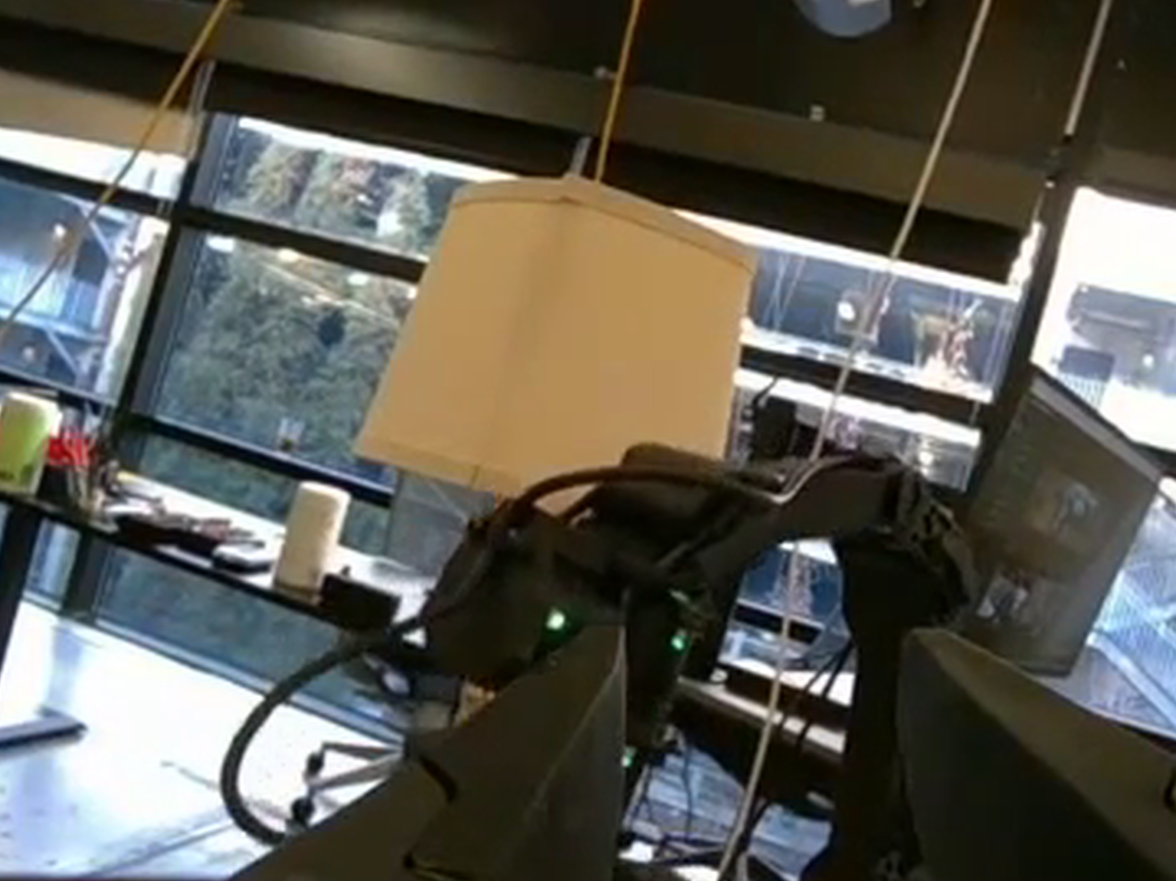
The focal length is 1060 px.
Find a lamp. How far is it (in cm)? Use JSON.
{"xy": [568, 345], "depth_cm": 65.6}
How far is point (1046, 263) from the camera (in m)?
3.433
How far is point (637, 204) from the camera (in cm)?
67.9
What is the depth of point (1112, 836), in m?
0.065
